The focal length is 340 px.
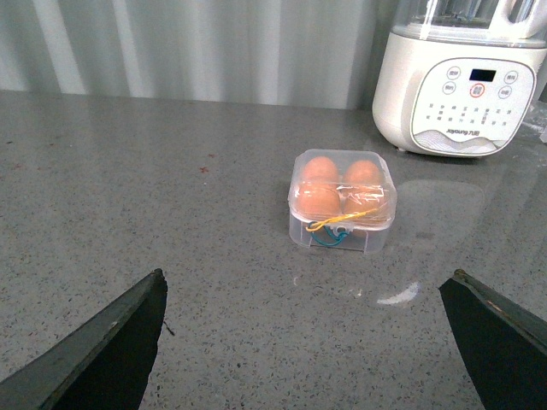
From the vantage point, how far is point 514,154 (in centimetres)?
57.0

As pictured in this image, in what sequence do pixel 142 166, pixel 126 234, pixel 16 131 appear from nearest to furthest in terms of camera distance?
pixel 126 234 → pixel 142 166 → pixel 16 131

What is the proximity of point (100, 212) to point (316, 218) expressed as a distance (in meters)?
0.232

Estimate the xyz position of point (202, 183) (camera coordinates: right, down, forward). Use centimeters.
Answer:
(-9.0, -3.4, 43.2)

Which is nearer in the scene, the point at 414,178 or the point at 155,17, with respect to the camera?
the point at 414,178

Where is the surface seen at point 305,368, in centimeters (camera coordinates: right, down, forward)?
(2.2, 10.5, 22.6)

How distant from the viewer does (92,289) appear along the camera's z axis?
0.901ft

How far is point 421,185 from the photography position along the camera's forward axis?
457 mm

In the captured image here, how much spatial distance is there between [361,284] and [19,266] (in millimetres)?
297

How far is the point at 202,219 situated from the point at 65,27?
0.599m

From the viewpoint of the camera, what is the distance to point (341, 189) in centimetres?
31.4

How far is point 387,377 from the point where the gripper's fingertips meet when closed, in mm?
164

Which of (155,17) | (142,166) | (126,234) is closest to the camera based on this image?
(126,234)

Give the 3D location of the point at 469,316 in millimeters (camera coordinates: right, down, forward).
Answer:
(51, 28, 88)

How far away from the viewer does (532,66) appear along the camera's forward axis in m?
0.444

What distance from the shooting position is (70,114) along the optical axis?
63.7 centimetres

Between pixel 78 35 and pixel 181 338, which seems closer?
pixel 181 338

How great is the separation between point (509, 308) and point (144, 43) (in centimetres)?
78.2

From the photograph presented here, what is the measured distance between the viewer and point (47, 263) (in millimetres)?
297

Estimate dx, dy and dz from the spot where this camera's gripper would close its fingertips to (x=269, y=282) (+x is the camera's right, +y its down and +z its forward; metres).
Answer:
(-0.012, 0.040, 0.189)

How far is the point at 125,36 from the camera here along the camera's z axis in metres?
0.685

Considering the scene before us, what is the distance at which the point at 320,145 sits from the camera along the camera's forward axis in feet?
1.837

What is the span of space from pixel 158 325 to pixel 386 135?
52.6 cm

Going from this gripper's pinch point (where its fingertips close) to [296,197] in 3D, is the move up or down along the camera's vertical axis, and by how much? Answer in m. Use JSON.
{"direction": "up", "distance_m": 0.033}

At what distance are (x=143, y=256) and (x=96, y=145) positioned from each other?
29.1cm

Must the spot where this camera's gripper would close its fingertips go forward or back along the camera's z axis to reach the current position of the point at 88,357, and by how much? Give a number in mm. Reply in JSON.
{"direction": "back", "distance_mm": 37}
